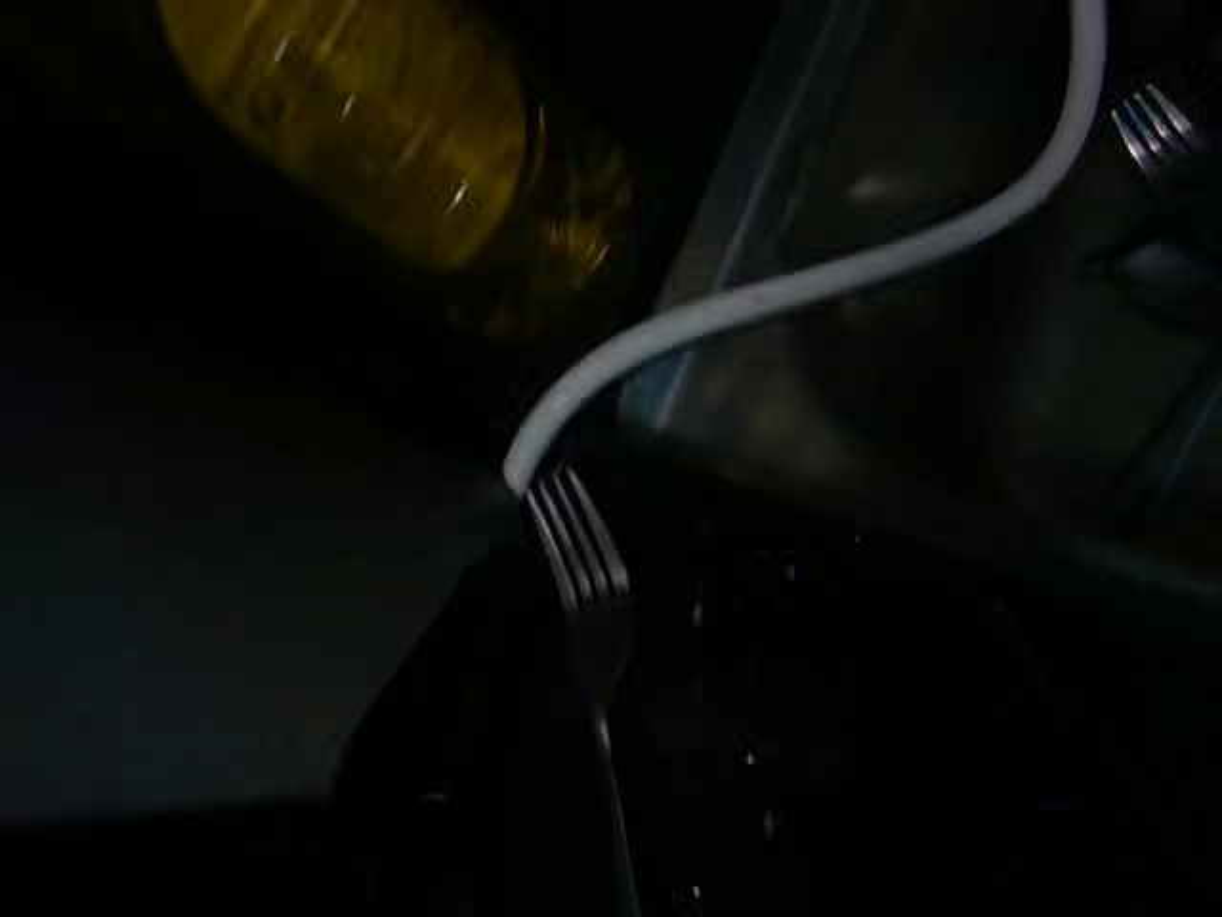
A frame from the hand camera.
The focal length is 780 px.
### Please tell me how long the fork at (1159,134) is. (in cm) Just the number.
4.2

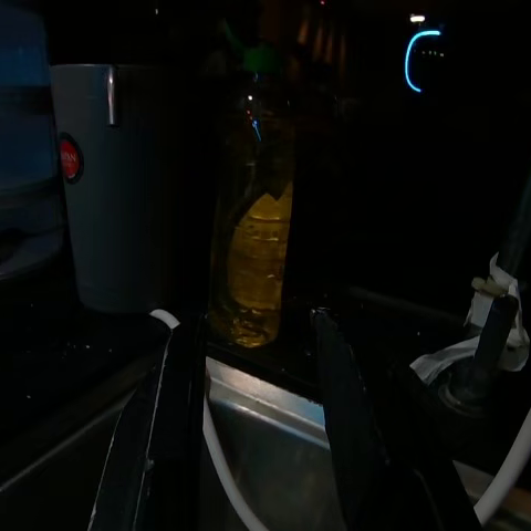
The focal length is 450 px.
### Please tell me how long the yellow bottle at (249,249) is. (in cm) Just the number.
26.6

